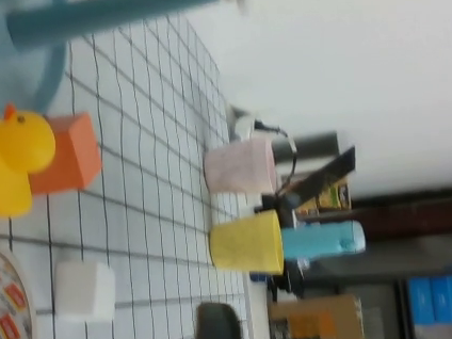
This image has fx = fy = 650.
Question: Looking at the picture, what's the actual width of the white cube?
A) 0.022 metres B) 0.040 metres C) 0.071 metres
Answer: B) 0.040 metres

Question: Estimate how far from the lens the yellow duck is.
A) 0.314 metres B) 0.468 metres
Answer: A) 0.314 metres

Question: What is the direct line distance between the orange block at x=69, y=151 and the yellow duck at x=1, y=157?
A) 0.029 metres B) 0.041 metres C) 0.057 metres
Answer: C) 0.057 metres

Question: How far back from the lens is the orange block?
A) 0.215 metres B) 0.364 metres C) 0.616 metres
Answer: B) 0.364 metres

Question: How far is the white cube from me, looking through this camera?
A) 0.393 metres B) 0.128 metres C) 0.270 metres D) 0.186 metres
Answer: A) 0.393 metres

